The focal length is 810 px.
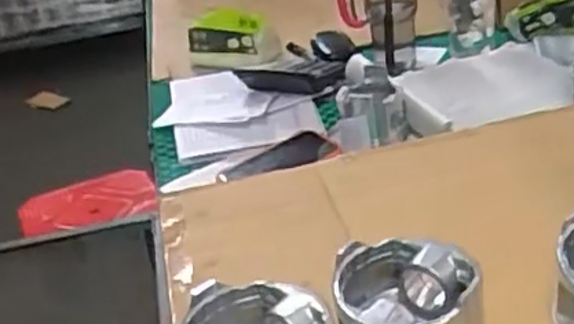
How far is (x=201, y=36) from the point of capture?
55.32 inches

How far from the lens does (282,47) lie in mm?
1463

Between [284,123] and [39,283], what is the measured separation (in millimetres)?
475

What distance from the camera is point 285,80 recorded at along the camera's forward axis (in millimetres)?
1189

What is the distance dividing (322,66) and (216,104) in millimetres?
172

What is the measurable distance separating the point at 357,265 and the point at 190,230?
0.850 feet

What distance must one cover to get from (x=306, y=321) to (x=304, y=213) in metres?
0.249

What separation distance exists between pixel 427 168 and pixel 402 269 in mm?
293

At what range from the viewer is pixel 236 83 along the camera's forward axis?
1293 mm

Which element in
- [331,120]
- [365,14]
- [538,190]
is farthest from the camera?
[365,14]

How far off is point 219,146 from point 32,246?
1.100 ft

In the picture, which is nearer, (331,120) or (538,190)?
(538,190)

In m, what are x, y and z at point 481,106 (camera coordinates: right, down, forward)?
(0.306, -0.087, 1.251)

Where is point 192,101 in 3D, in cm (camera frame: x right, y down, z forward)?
(-14.7, -9.4, 130.1)

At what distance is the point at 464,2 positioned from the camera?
136.5cm

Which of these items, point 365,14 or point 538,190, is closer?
point 538,190

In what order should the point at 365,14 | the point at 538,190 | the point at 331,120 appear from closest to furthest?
the point at 538,190, the point at 331,120, the point at 365,14

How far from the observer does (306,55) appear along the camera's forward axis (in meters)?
1.426

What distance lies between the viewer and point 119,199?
6.107 feet

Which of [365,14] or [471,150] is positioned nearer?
[471,150]

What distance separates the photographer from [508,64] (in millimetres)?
1276

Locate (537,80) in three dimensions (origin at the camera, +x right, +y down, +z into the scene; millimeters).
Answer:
(398, -130, 1253)

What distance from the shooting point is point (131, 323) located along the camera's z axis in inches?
53.11
